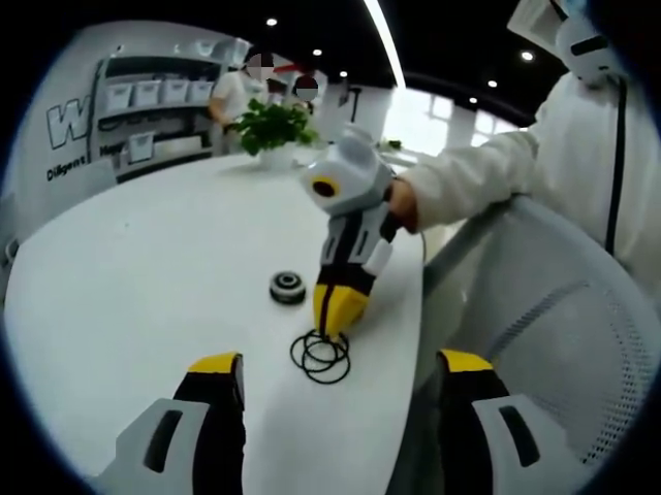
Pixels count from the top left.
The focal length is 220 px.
Q: Is the metal wheel seen at column 287, row 288 small enough across to fit a 2 in opening? Write 1 for yes and 0 for no.
A: 1
Q: So which is further, the metal wheel seen at column 287, row 288 or the potted plant seen at column 274, row 128? Reply in plain English.
A: The potted plant is deeper.
